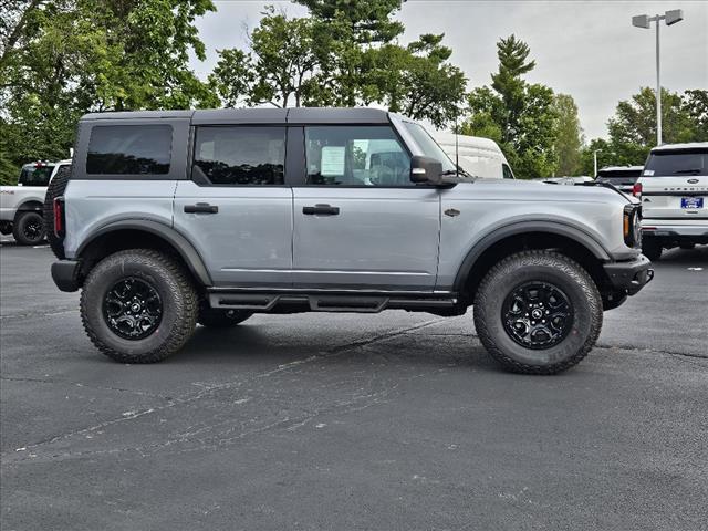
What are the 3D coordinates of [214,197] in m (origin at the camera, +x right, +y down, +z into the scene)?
(-1.09, -0.53, 6.95)

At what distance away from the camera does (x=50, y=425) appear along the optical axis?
532 centimetres

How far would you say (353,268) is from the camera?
676cm

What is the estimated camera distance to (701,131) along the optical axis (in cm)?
6625

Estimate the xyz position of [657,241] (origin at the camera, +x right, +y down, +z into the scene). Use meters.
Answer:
(5.29, -0.41, 15.52)

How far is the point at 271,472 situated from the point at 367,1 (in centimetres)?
5636

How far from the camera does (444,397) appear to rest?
19.2ft

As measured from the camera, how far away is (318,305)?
6.87 m

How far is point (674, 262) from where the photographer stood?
1602cm

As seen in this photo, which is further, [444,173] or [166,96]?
[166,96]

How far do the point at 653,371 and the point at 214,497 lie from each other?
153 inches

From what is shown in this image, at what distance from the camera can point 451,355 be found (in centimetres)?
738

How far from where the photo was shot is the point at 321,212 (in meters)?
6.75

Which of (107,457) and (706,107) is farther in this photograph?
(706,107)

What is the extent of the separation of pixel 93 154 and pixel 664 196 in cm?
1008

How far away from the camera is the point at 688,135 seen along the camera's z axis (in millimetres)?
62062

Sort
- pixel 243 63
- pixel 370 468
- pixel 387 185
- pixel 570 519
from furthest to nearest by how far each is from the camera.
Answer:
pixel 243 63 > pixel 387 185 > pixel 370 468 > pixel 570 519

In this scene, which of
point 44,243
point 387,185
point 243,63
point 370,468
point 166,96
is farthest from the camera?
point 243,63

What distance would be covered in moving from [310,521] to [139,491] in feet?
2.94

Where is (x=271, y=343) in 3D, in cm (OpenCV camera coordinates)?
(-75, 71, 809)

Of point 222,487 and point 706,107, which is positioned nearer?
point 222,487

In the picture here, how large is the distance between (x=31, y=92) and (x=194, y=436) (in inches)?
1241

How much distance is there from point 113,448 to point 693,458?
3.01 meters
